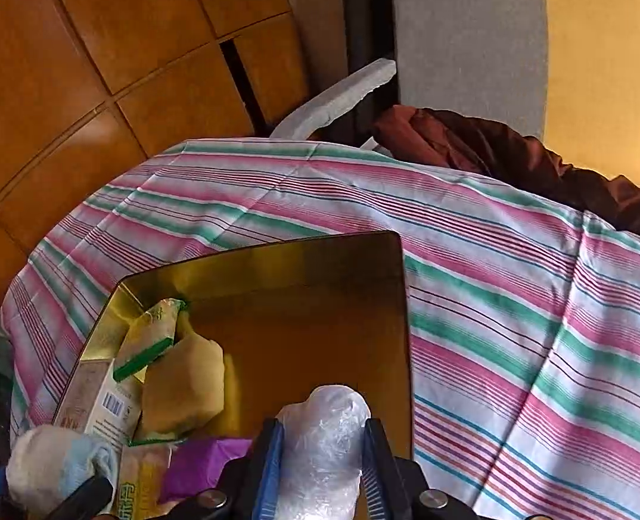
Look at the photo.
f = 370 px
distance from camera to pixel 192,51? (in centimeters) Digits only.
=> 90.5
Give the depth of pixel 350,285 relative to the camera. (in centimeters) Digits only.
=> 30.1
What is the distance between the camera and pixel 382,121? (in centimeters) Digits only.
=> 47.8
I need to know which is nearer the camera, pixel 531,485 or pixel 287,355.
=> pixel 531,485
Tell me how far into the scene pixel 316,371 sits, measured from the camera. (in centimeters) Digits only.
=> 25.3
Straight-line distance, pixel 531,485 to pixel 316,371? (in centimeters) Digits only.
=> 16.7
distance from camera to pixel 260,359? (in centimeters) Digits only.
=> 27.4
